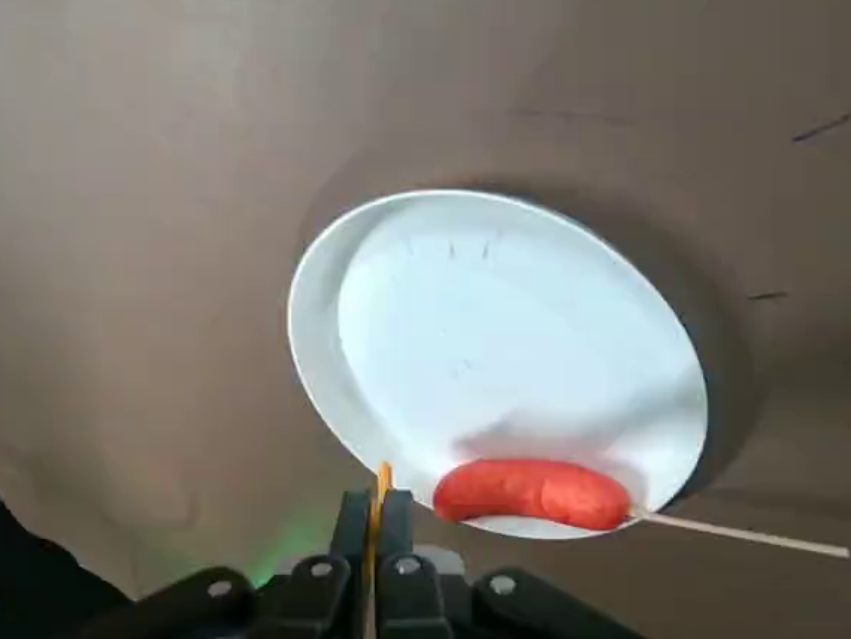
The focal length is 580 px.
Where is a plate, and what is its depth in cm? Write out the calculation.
Pixel: (468, 326)
Opposite edges: (289, 346), (694, 351)
Size in the image = sqrt((694 - 289)**2 + (351 - 346)**2) = 405 px
Physical size ~ 17.8 cm
Depth = focal length * physical size / size in the image = 580 * 17.8 / 405 = 25.5 cm
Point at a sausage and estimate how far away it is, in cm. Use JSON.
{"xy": [565, 491], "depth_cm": 25.1}
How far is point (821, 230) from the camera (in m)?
0.178
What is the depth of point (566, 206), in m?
0.210
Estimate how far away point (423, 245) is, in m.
0.240
